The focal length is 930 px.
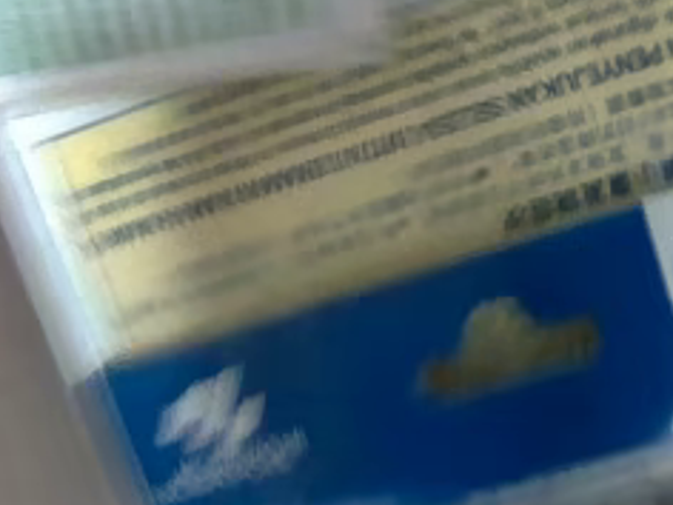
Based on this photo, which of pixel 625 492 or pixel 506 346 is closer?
pixel 506 346

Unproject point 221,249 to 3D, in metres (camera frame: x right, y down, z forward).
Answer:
(-0.013, 0.000, 0.112)

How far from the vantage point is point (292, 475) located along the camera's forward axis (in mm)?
113

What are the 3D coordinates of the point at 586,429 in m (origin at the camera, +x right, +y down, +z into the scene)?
(0.029, 0.020, 0.103)

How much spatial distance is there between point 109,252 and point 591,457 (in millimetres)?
61

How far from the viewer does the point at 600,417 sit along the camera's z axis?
0.338ft

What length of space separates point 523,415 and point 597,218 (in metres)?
0.024

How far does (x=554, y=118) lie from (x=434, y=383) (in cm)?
3.3

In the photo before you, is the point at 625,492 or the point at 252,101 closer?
the point at 252,101

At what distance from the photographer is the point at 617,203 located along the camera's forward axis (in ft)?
0.329

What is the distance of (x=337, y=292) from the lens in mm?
109

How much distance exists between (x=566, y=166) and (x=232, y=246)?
3.9cm

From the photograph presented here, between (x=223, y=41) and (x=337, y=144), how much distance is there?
0.074 feet

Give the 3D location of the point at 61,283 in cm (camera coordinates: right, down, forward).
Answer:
(-3.2, 0.4, 11.7)

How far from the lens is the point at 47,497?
0.158 m

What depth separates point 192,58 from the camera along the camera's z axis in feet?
0.292

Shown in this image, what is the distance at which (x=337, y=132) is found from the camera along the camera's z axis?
107 mm

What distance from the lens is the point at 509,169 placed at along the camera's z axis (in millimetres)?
103

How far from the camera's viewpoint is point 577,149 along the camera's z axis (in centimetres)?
10.1
